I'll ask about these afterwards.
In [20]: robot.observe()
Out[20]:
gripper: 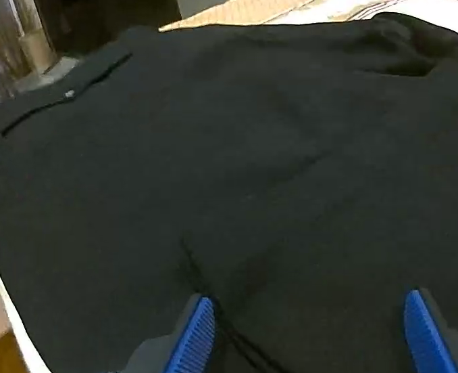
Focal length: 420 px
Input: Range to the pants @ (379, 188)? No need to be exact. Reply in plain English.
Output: I'd estimate 6 in.
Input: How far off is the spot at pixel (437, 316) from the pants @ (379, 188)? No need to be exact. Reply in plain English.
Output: ~3 in
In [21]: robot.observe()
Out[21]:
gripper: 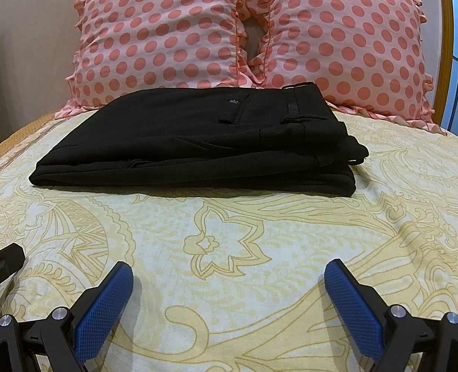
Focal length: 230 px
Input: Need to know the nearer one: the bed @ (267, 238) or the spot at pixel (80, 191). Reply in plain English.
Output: I'd say the bed @ (267, 238).
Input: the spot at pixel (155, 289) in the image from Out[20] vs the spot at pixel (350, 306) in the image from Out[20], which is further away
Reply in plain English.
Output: The more distant is the spot at pixel (155, 289) in the image from Out[20].
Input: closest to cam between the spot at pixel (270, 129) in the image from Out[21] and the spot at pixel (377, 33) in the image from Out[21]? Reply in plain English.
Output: The spot at pixel (270, 129) in the image from Out[21] is nearer the lens.
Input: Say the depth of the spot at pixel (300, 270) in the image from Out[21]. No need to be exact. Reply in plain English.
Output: The depth is 4 in.
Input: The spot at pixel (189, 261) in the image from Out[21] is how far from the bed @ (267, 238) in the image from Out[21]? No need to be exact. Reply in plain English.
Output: roughly 2 in
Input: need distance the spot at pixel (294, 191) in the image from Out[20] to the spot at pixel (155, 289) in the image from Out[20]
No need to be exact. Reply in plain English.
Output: Roughly 3 in.
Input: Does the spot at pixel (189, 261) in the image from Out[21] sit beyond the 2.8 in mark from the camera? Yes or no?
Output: Yes.
